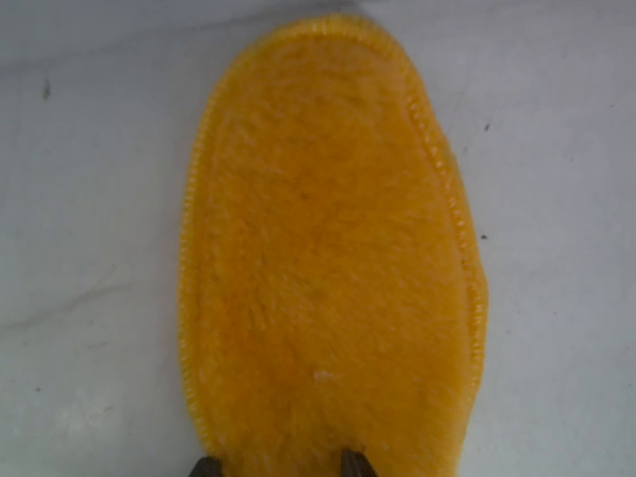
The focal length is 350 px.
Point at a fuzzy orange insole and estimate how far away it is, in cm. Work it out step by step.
Pixel: (332, 281)
Endpoints: (179, 299), (485, 293)
Span in the image = sqrt((485 - 179)**2 + (299 - 293)**2) = 306 px
Real span ~ 8.3 cm
Depth = focal length * real span / span in the image = 350 * 8.3 / 306 = 9.5 cm
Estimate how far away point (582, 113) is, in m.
0.092
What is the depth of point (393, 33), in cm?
8.0
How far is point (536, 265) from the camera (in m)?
0.099
